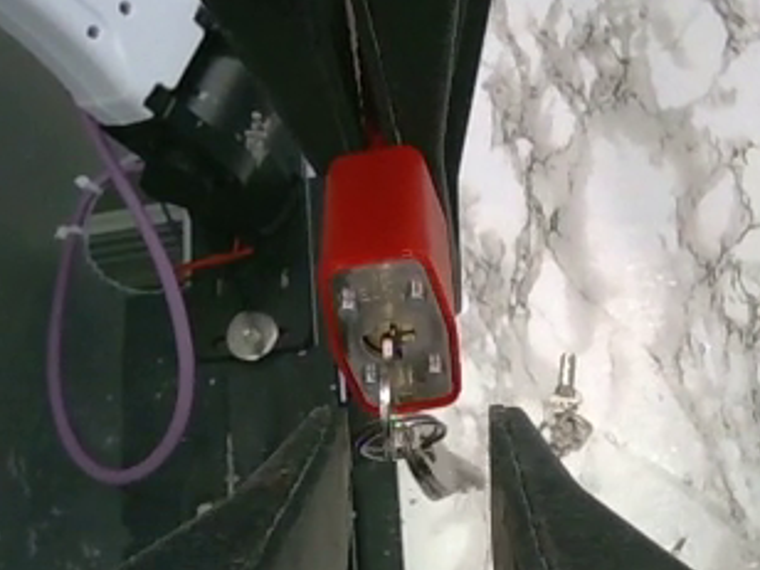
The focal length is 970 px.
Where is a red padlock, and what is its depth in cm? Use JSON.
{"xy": [383, 238], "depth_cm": 14.5}
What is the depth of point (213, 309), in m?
0.561
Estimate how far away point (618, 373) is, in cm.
52.3
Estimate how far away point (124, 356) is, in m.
0.560
